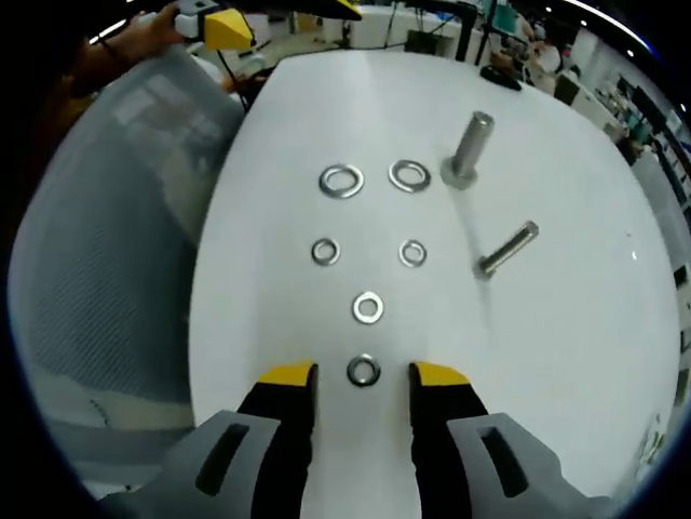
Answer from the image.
(1) Using depth, how far is the surface at (492, 249) from the small washer near (364, 371)?
Solution: Roughly 12.3 centimetres in a straight line.
(2) the small washer near (364, 371) vs the surface at (339, 79), which is further away
Solution: The surface at (339, 79) is the farther one.
(3) So how far away from us is the surface at (430, 234) in this picture?
Solution: It's about 15.2 centimetres away.
(4) For this image, is the camera closer to the surface at (450, 132) or not, when compared with the surface at (492, 249)?
Solution: no
(5) which is deeper the surface at (297, 110) or the surface at (404, 305)
Solution: The surface at (297, 110) is the farther one.
(6) Give me the direct distance from the surface at (339, 79) to the surface at (297, 110).
Solution: Roughly 10.8 centimetres in a straight line.
(7) Let me know the depth of the surface at (283, 167).
Solution: About 18.0 centimetres.
